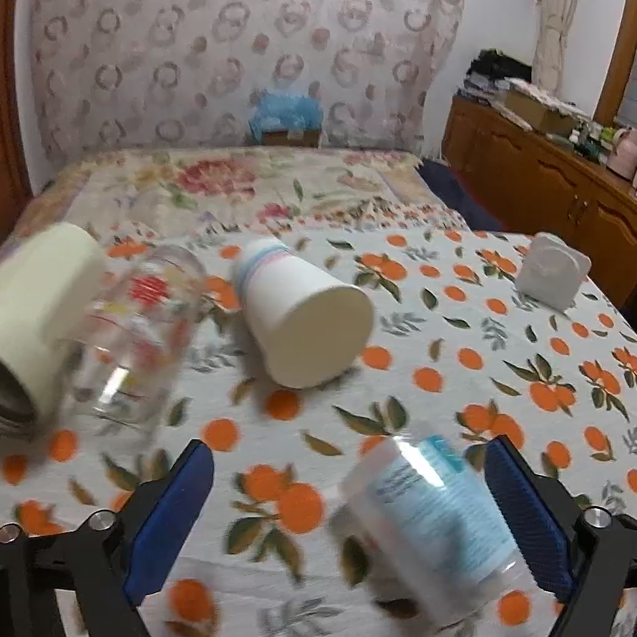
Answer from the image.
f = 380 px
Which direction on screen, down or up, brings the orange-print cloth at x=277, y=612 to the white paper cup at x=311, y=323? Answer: Up.
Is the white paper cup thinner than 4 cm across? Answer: No.
